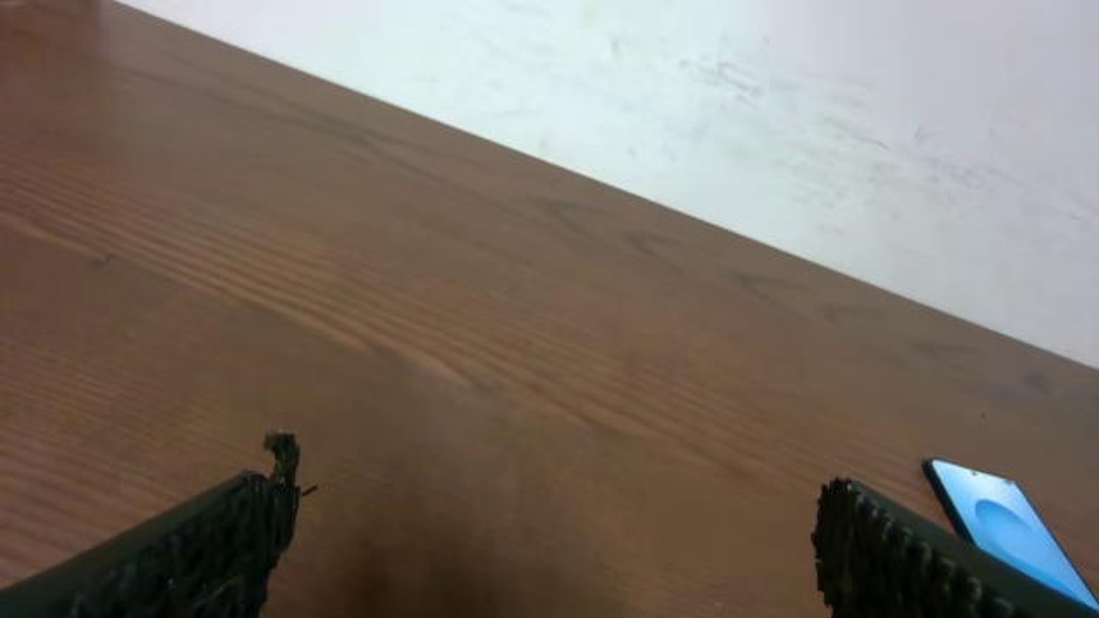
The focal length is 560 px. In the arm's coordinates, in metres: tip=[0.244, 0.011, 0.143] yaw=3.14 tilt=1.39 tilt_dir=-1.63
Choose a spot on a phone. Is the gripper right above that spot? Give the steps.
Phone: at (993, 517)
Spot straight below the gripper: below the picture
Gap right in the picture ~ 0.350 m
Gap up in the picture ~ 0.152 m
Picture right, in the arm's axes = (cos(yaw), sin(yaw)) = (cos(3.14), sin(3.14)) = (-1.000, 0.002)
Picture up, in the arm's axes = (-sin(yaw), cos(yaw)) = (-0.002, -1.000)
Move = gap right * picture right + gap up * picture up = 0.350 * (-1.000, 0.002) + 0.152 * (-0.002, -1.000) = (-0.350, -0.151) m
Target = tip + move = (0.244, 0.011) + (-0.350, -0.151) = (-0.106, -0.140) m
Distance to move = sqrt((-0.350)**2 + (-0.151)**2) = 0.381 m
Lined up (within 0.02 m)? 0.381 >= 0.02, so no
